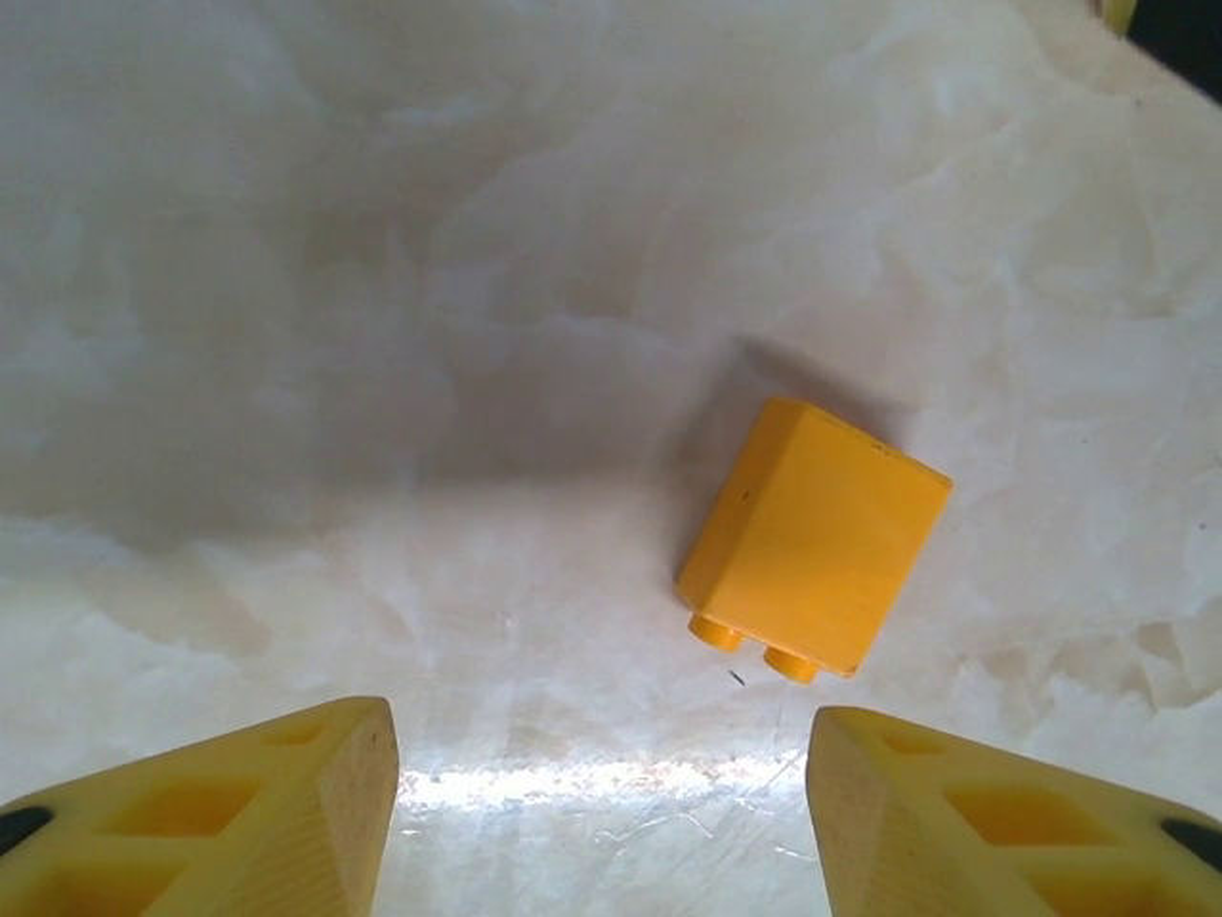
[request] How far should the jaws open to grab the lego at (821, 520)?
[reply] 3.3 cm.
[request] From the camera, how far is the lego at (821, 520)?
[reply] 12.1 cm.
